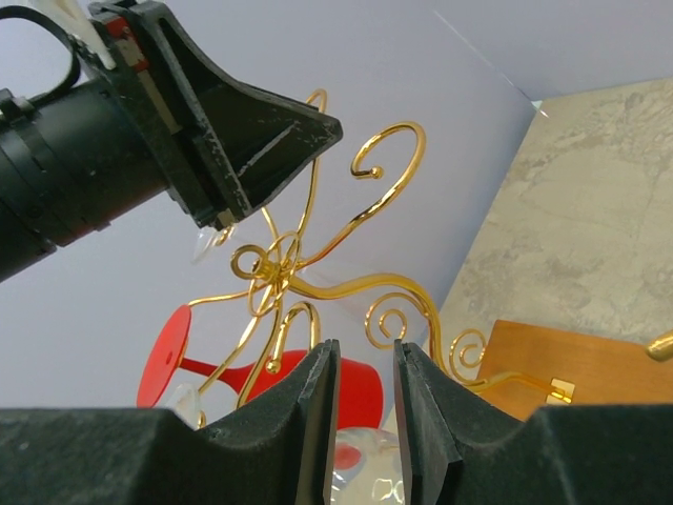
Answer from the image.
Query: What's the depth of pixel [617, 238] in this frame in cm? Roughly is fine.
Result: 43cm
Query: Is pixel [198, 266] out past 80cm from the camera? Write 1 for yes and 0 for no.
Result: 0
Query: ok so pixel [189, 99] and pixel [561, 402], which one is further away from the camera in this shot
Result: pixel [561, 402]
